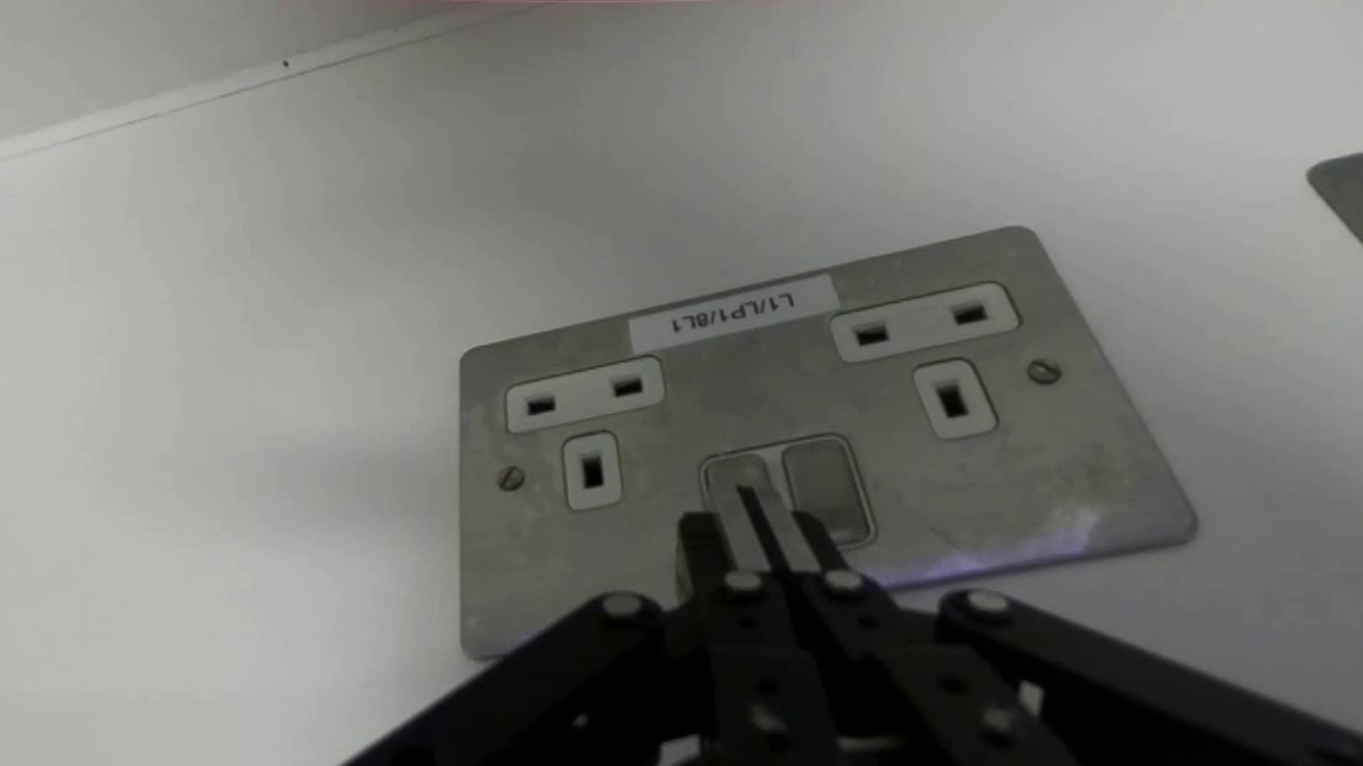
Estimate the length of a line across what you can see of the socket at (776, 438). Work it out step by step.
Real size ≈ 14.6 cm
Opposite edges: (459, 491), (1121, 382)
Apparent size = sqrt((1121 - 459)^2 + (491 - 382)^2) = 671 px
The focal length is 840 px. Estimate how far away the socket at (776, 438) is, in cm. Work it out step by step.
Distance from the camera = focal length * real size / apparent size = 840 * 14.6 / 671 = 18.3 cm
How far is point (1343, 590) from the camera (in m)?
0.147
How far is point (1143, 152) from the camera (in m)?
0.208
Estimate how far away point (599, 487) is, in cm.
19.2
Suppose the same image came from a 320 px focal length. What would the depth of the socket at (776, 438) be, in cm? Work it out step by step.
Distance from the camera = focal length * real size / apparent size = 320 * 14.6 / 671 = 7.0 cm
